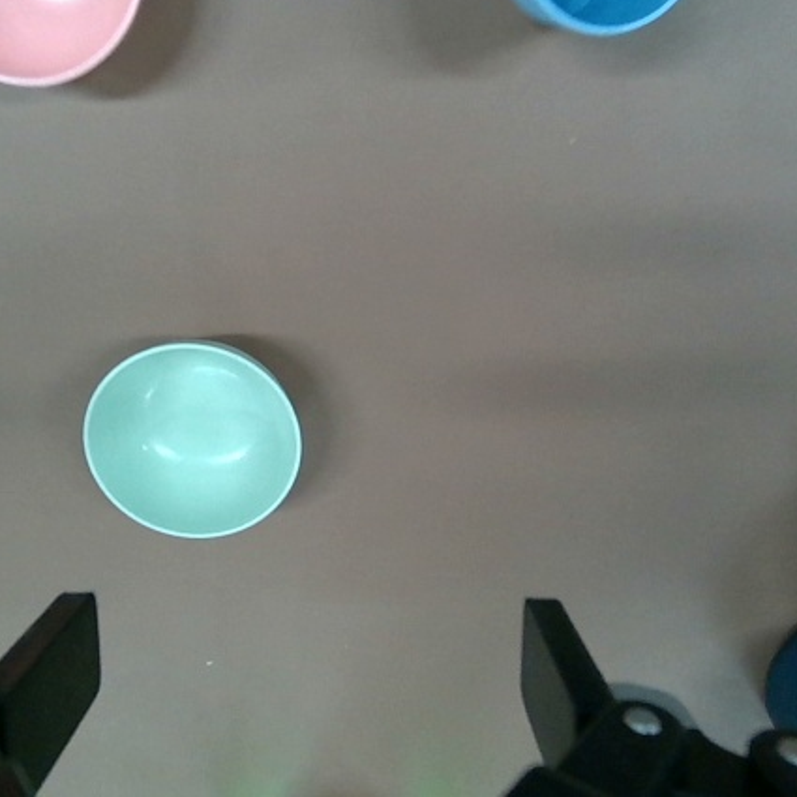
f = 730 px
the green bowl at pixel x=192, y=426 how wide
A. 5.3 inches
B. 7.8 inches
A.
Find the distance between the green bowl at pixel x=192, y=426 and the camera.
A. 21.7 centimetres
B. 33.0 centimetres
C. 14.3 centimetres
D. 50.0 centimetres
D.
